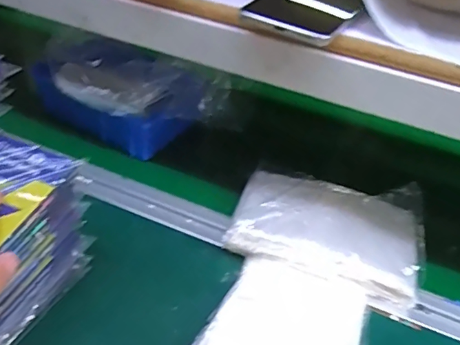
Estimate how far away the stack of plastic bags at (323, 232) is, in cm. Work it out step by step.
Endpoints: (242, 191), (424, 253)
Real size ≈ 20.3 cm
Apparent size = √((424 - 242)² + (253 - 191)²) = 192 px
Focal length ≈ 480 px
Depth = focal length · real size / apparent size = 480 · 20.3 / 192 = 50.8 cm
